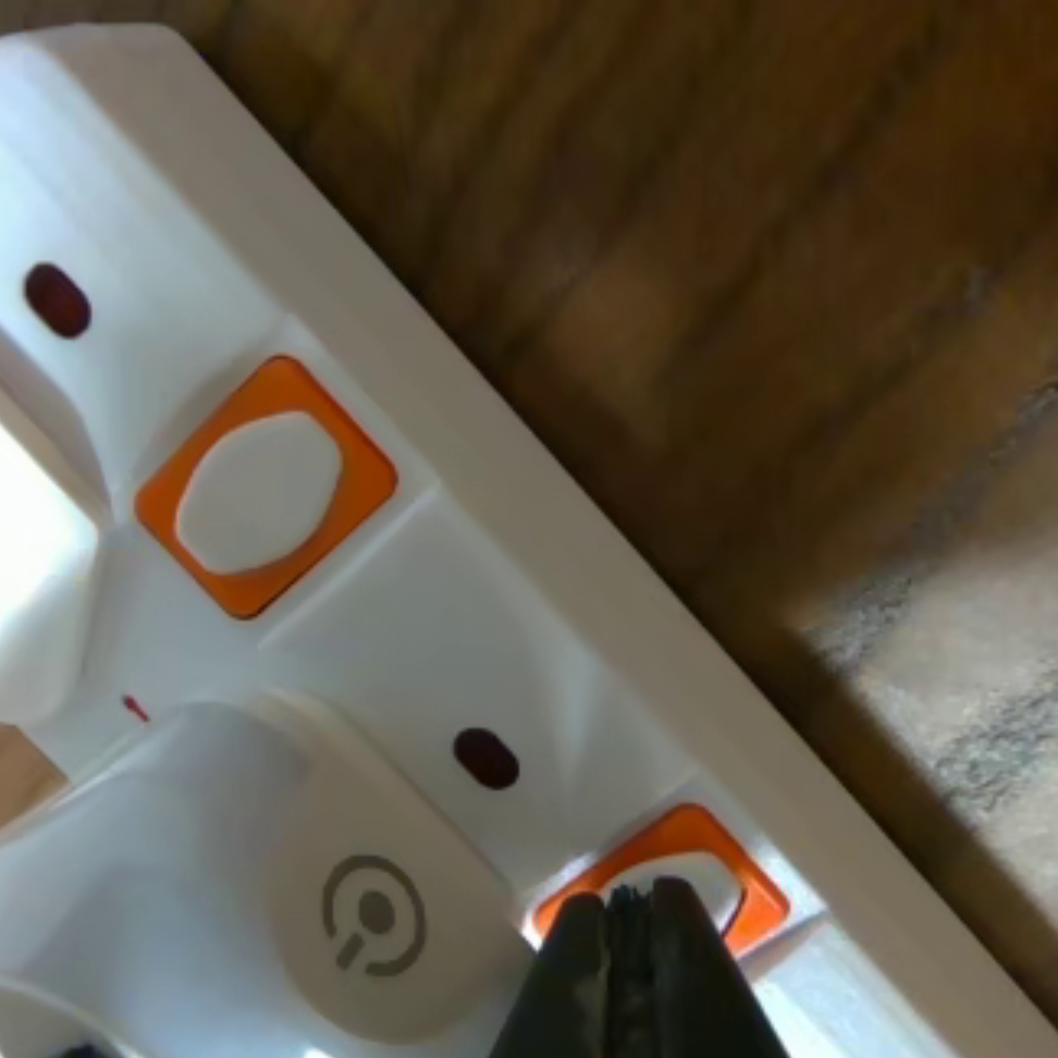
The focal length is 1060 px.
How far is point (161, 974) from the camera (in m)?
0.075
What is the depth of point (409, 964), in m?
0.081
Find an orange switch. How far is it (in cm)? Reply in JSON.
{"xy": [266, 488], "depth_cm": 9.5}
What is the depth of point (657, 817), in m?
0.099
